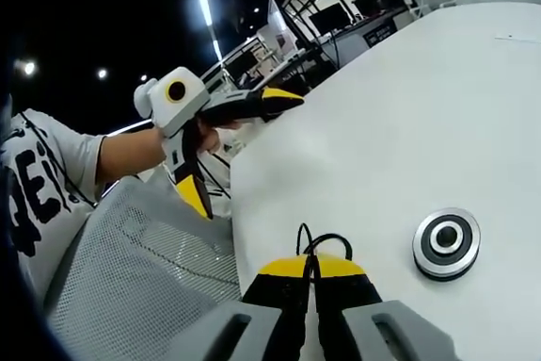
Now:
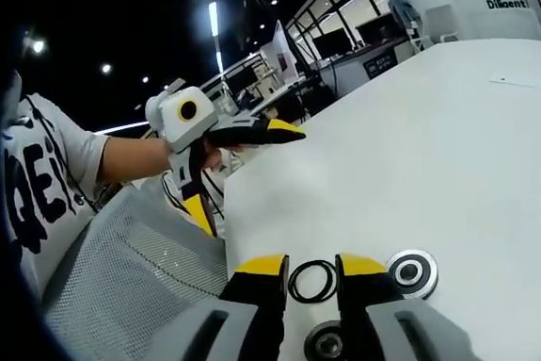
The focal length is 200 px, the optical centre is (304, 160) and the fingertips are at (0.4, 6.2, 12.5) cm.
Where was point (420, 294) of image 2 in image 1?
[462, 265]
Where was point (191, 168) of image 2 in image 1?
[184, 150]
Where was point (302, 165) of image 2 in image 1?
[305, 136]
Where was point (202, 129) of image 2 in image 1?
[194, 110]
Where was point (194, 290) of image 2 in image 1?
[199, 280]
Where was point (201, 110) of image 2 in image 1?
[191, 90]
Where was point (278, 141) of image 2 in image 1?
[275, 111]
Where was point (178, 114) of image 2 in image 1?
[166, 97]
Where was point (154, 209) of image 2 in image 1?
[154, 197]
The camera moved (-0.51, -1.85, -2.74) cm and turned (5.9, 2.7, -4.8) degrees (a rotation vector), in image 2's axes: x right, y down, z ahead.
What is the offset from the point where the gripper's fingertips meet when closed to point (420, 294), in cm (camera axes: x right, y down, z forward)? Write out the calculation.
Same point in image 1: (462, 265)
Lens distortion: too large to triangulate
Depth by eye ≈ 9.5 cm
Right of the camera ≈ 7.8 cm
Down from the camera ≈ 9.0 cm
From the fingertips = (right, down, depth) - fingertips = (7.8, 9.0, 9.5) - (0.4, 6.2, 12.5) = (7.4, 2.8, -3.0) cm
If I closed now, would that point be between the fingertips? no
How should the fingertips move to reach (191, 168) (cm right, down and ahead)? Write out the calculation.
Same point in image 1: (184, 150)
Lens distortion: too large to triangulate
Depth by eye ≈ 21.2 cm
Right of the camera ≈ -13.6 cm
Down from the camera ≈ 0.9 cm
From the fingertips = (right, down, depth) - fingertips = (-13.6, 0.9, 21.2) - (0.4, 6.2, 12.5) = (-14.0, -5.3, 8.7) cm
If I closed now, would that point be between the fingertips? no
